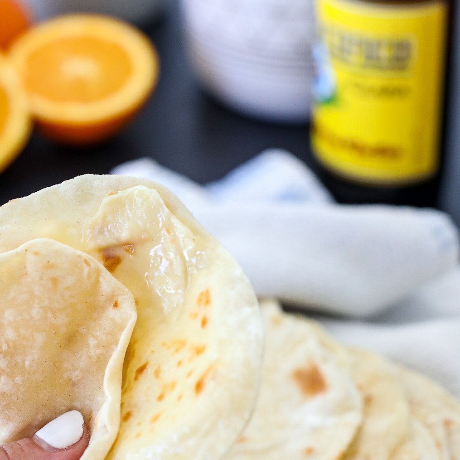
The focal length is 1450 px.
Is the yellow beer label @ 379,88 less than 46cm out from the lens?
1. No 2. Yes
1
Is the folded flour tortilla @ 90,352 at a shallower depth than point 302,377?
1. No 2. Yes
2
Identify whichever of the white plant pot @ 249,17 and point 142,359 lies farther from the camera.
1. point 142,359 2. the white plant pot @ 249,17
2
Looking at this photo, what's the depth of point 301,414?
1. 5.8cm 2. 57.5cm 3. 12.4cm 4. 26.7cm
2
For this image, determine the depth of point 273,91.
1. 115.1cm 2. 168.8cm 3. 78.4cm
3
